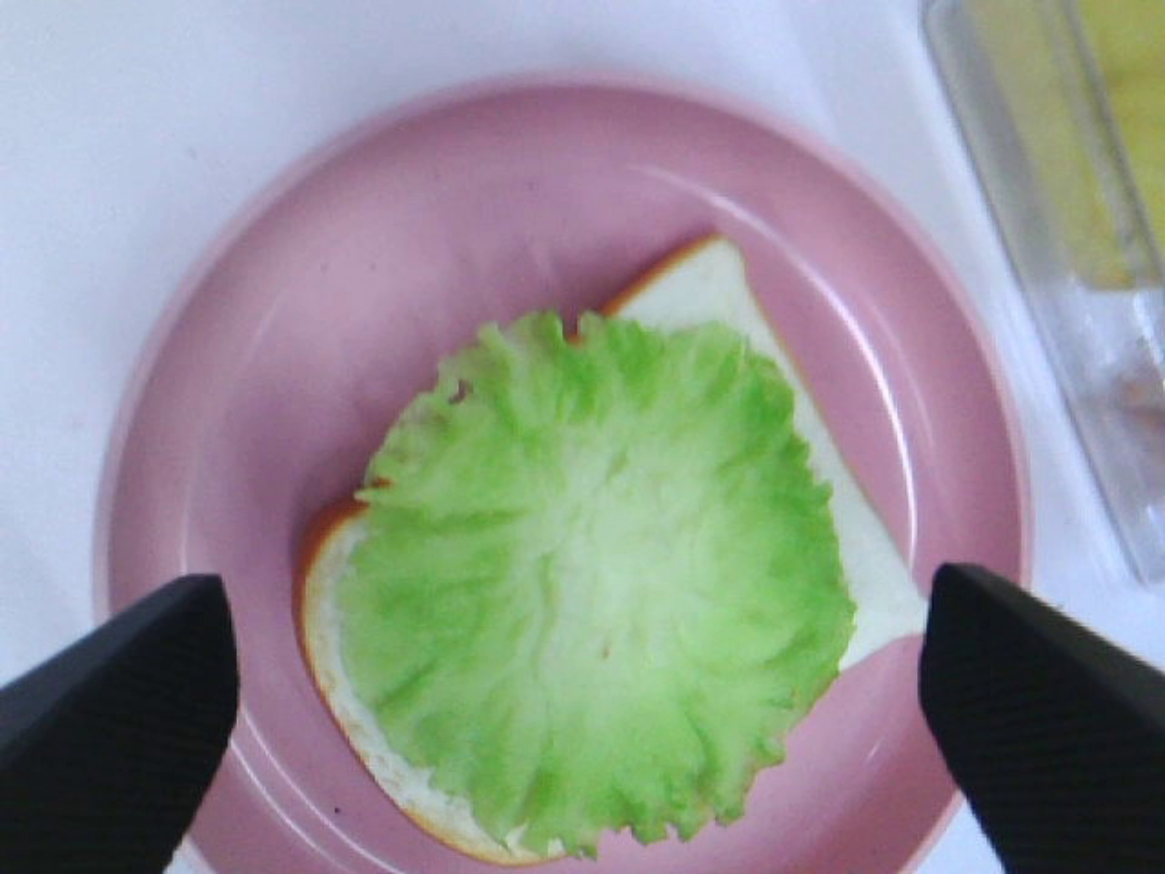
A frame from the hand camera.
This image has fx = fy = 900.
Ignore everything else; how wide is the lettuce @ x=596, y=609? Answer in a sentence. That'd be about 11.3 cm.
Tell me the distance from the viewpoint to the lettuce @ x=596, y=609. Tell me briefly. Depth: 20.2 cm.
